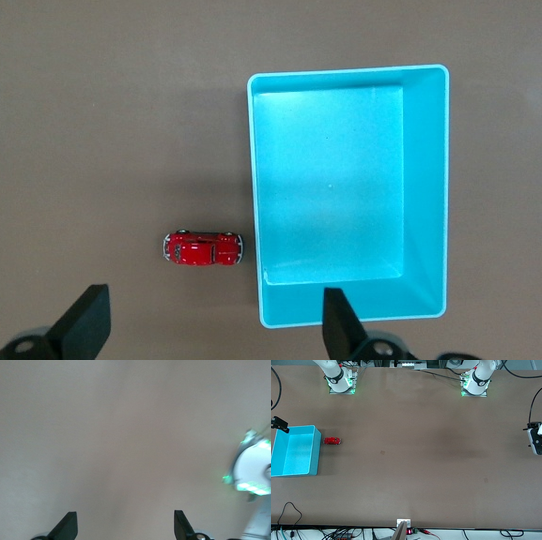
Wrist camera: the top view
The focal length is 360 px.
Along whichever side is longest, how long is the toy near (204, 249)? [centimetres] It comes to about 11.6 centimetres.
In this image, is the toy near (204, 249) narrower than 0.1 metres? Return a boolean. true
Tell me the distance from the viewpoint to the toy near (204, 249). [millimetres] It's roughly 514 millimetres from the lens.
